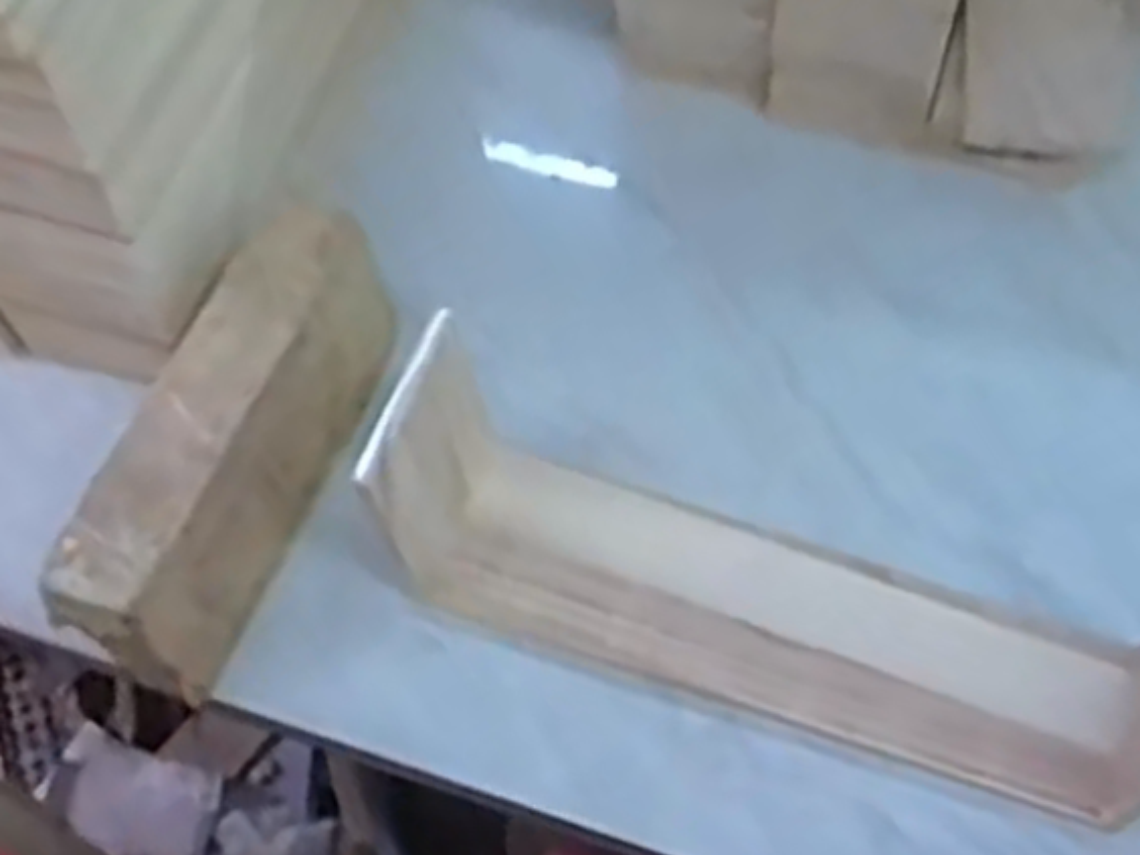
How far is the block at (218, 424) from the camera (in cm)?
60.0
